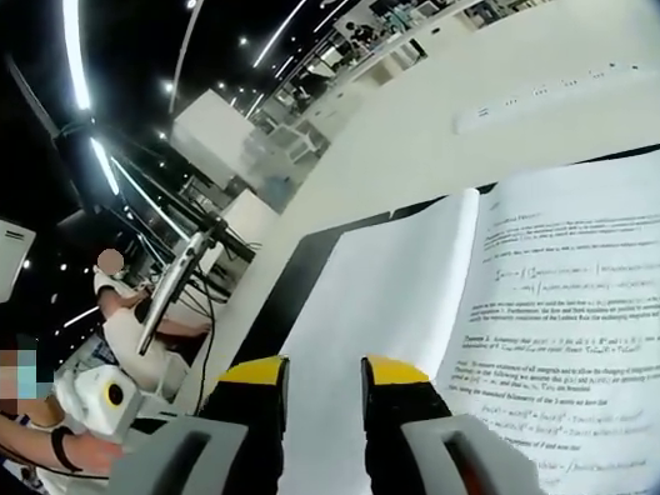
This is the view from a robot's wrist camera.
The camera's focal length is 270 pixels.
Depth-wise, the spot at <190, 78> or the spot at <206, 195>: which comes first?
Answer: The spot at <190, 78>.
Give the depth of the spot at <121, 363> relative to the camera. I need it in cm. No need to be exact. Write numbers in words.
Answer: One hundred ten centimetres.
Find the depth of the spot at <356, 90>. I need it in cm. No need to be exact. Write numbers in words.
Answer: Two hundred sixteen centimetres.
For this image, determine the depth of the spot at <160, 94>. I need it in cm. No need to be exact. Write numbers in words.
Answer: Two hundred ninety-one centimetres.
